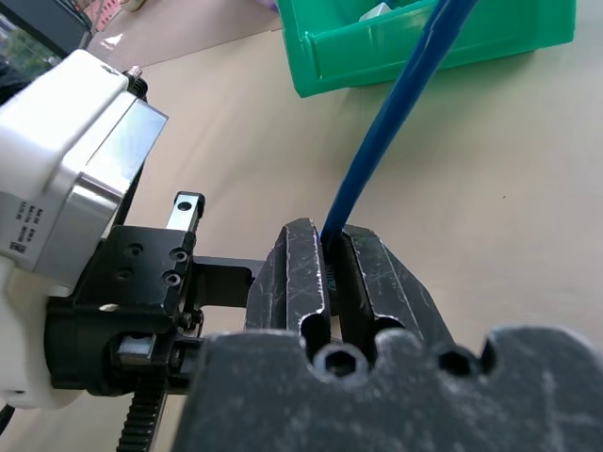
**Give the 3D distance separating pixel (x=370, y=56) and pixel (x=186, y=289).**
~140 millimetres

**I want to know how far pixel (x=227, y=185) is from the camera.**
~248 millimetres

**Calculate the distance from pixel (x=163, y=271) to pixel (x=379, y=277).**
~73 millimetres

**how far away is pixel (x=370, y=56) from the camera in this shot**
~182 millimetres

